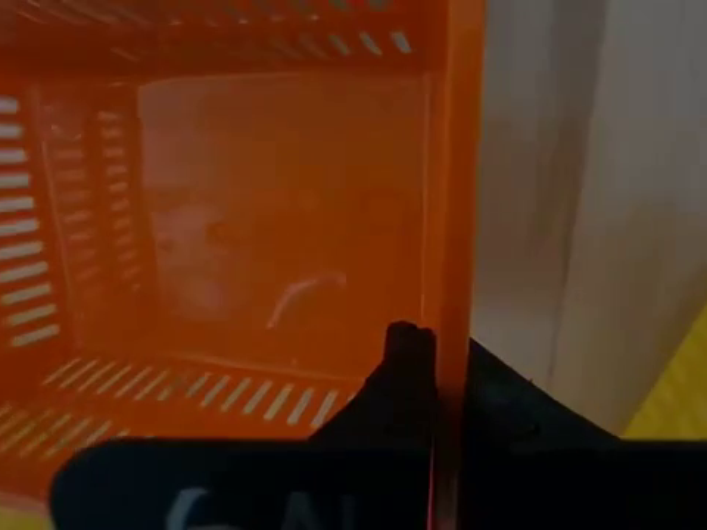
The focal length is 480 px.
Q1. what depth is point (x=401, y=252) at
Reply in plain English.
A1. Measured from the camera, point (x=401, y=252) is 15.1 cm away.

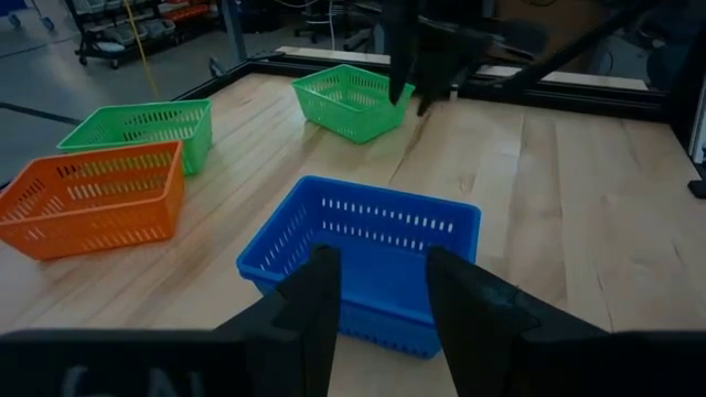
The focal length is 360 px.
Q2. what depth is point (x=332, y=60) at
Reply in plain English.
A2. Measured from the camera, point (x=332, y=60) is 79.6 cm away.

